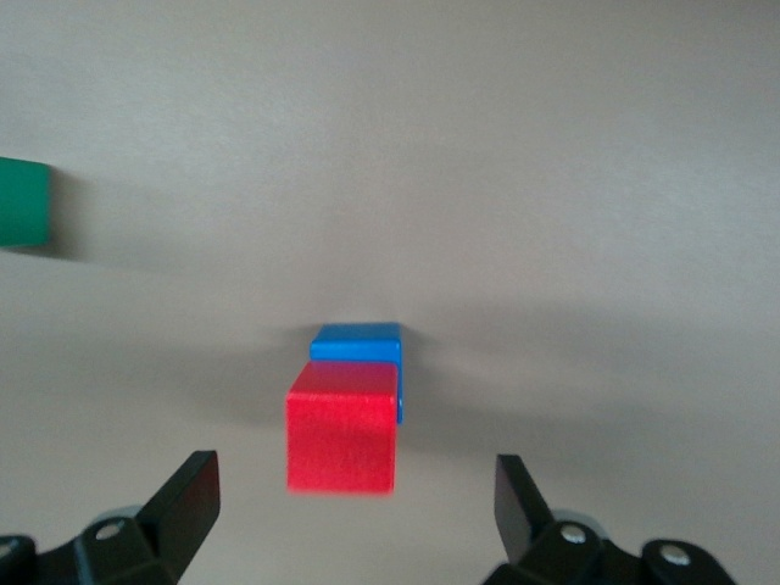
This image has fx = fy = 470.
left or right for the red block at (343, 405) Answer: left
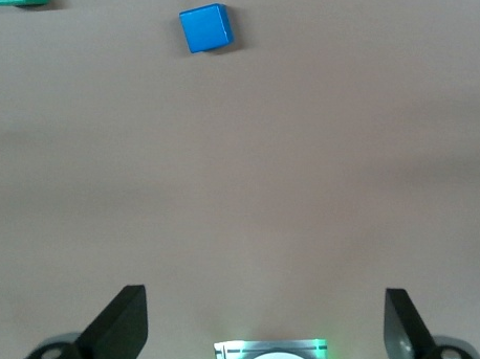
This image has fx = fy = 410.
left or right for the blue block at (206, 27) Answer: left
